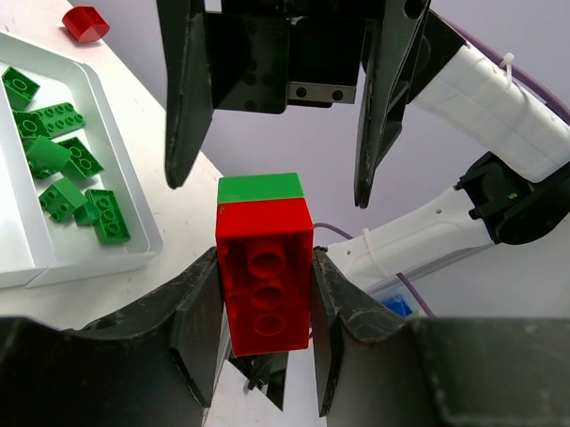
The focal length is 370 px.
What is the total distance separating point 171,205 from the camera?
53.4cm

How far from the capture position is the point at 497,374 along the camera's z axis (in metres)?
0.030

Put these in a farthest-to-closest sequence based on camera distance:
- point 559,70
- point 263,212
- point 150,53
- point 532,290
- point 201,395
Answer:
1. point 532,290
2. point 150,53
3. point 559,70
4. point 263,212
5. point 201,395

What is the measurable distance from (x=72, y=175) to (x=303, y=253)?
0.358 m

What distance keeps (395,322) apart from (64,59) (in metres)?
0.506

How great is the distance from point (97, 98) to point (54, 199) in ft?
0.535

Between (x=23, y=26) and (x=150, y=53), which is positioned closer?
(x=23, y=26)

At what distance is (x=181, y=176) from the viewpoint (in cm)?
15.8

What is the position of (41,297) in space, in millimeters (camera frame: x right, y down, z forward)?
(-215, 75, 320)

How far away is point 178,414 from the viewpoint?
7.7 centimetres

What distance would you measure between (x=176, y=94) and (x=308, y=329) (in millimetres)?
108

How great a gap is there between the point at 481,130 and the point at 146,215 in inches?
13.92

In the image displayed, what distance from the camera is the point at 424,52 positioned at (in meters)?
0.255

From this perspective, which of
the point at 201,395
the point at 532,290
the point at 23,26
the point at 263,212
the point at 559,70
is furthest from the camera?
the point at 532,290

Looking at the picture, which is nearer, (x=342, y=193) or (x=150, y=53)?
(x=150, y=53)

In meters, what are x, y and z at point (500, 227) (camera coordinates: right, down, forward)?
(0.227, 0.015, 0.389)

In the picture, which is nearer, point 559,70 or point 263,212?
point 263,212

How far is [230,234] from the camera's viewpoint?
0.117 m

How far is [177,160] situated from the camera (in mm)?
150

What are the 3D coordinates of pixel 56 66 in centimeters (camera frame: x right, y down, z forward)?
(-27.6, -17.9, 44.0)

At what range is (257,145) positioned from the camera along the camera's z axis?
28.78 inches

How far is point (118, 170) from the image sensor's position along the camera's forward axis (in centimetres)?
42.5

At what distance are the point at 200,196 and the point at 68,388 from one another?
1.892 ft
